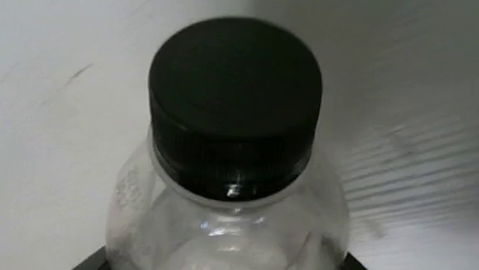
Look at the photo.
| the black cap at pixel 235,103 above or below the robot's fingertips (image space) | above |
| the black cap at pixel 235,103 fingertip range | 3.1 inches |
